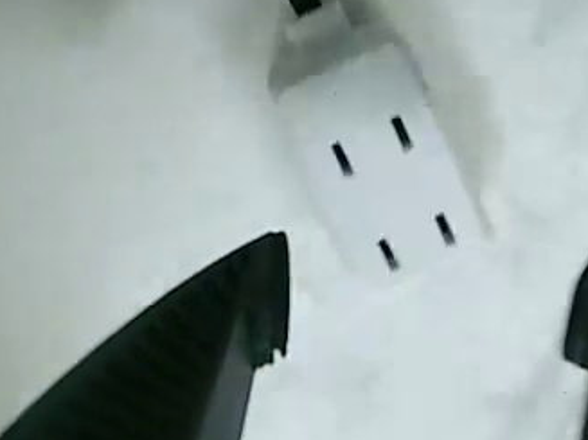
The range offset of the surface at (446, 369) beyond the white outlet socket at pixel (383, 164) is 0.032 meters.
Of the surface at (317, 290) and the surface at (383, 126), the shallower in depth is the surface at (383, 126).
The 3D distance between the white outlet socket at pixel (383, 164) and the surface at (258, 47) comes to 0.033 meters.
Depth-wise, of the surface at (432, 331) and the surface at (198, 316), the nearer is the surface at (198, 316).
